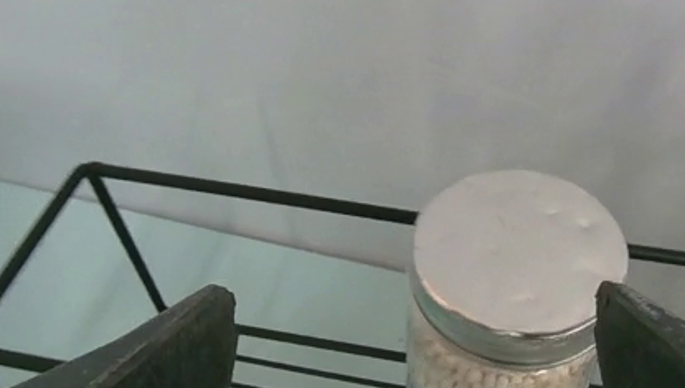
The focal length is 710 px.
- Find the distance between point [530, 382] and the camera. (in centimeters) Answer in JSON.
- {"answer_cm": 18.1}
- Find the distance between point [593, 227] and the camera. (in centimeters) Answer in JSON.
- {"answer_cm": 18.9}
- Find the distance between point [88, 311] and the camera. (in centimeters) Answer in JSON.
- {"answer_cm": 52.8}
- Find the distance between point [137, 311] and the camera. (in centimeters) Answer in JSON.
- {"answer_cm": 52.5}
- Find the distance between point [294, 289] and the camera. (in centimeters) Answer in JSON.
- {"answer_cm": 52.4}
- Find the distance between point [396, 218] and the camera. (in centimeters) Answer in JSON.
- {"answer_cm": 25.8}
